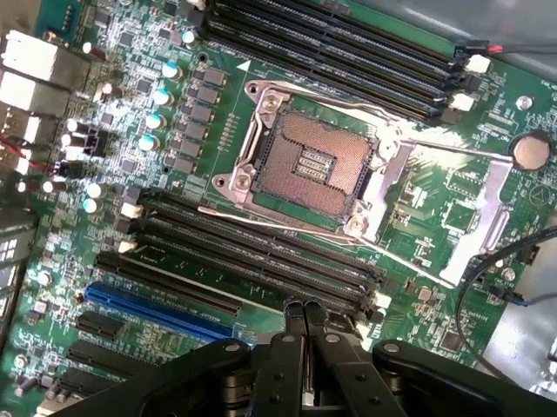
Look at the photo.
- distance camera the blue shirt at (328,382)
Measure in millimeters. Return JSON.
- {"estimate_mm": null}
- Compute the depth of the empty processor socket at (313,166) in camera coordinates. Measure in millimeters. Return JSON.
- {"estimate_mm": 196}
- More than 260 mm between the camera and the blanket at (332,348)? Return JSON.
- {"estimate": null}
- I want to know how far the point at (110,221) is from the point at (285,216). Measure in millimeters. Return JSON.
- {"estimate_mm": 104}
